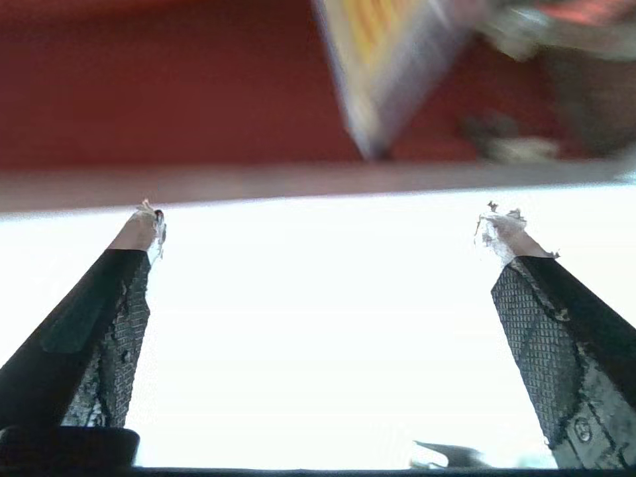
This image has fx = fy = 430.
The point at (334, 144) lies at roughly 27.9 cm from the camera.
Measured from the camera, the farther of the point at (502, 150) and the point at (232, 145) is the point at (502, 150).
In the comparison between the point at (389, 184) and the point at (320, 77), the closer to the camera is the point at (389, 184).
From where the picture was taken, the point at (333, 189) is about 23.6 cm away.
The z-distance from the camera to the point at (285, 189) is 22.9 cm.
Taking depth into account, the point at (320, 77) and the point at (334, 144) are 4.8 cm apart.
